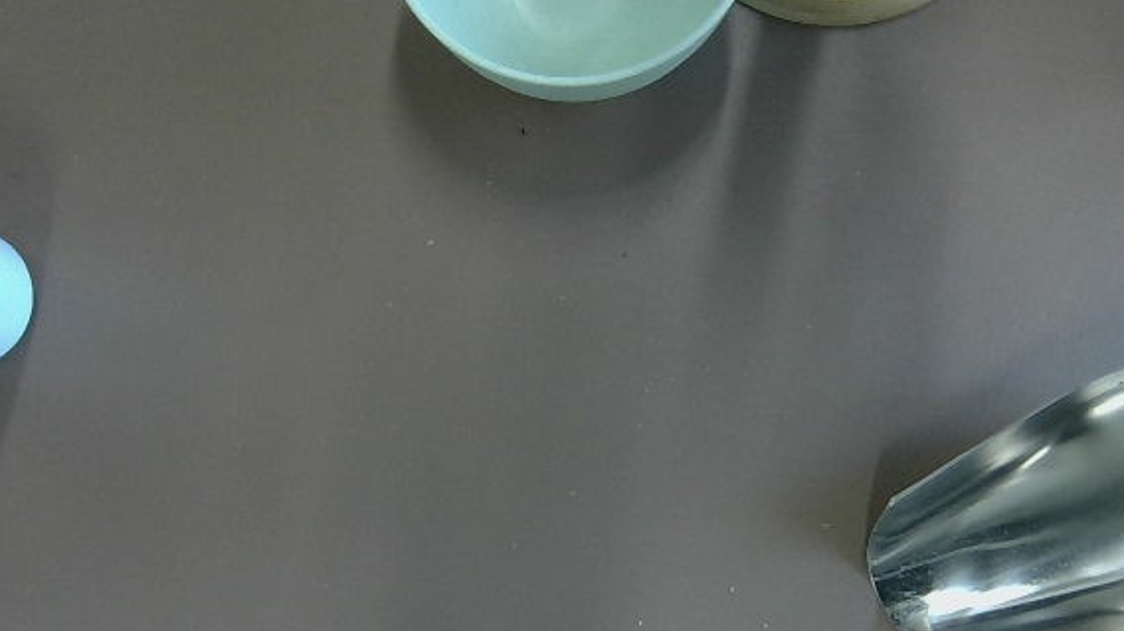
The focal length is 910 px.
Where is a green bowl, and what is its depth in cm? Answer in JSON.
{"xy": [572, 10], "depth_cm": 36.8}
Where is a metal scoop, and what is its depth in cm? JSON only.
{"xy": [1069, 523], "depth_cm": 33.1}
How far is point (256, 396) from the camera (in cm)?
36.7
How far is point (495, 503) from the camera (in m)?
0.360
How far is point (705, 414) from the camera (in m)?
0.360
